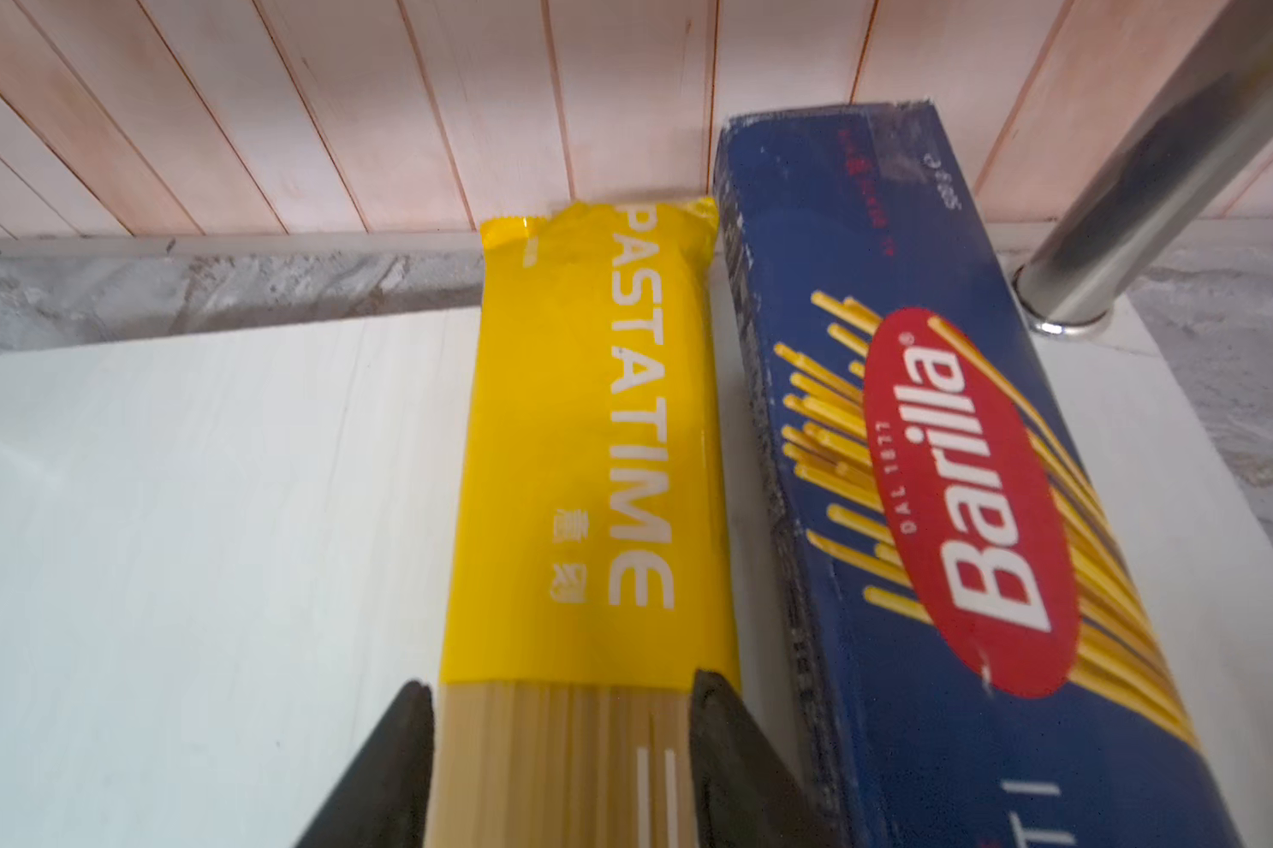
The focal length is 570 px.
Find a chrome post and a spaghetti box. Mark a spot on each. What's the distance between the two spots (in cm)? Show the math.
Chrome post: pixel (1114, 230), depth ≈ 15.6 cm
Spaghetti box: pixel (1011, 779), depth ≈ 10.2 cm
Offset across the image ≈ 12.7 cm
Depth offset = 15.6 - 10.2 = 5.4 cm
Straight-line distance = √(offset across the image² + depth offset²) = √(12.7² + 5.4²) = 13.8 cm
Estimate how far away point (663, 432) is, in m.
0.156
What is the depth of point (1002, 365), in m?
0.139
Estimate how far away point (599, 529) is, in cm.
14.3
